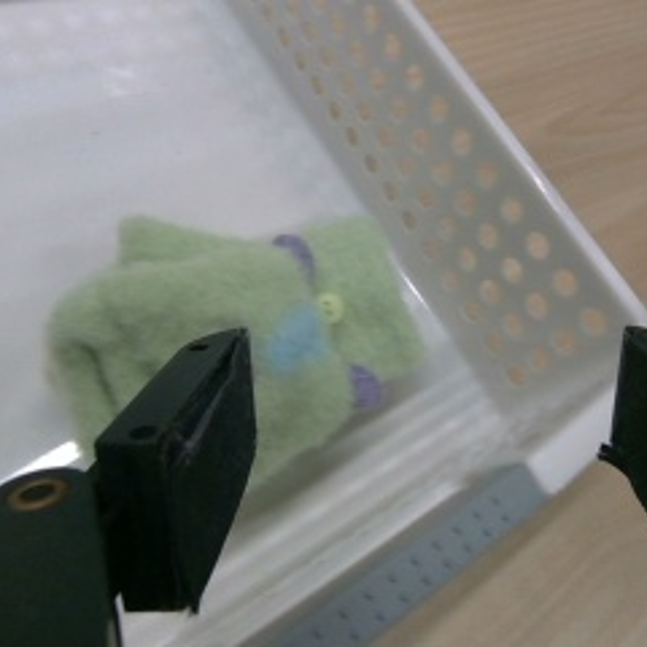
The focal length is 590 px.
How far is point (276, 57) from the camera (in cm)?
27.2
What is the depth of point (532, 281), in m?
0.203
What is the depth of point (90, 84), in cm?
24.3
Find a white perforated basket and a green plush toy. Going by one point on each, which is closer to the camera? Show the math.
White perforated basket: pixel (28, 119), depth: about 22.7 cm
Green plush toy: pixel (305, 289), depth: about 17.7 cm
Depths: 17.7 < 22.7
Closer to the camera: green plush toy
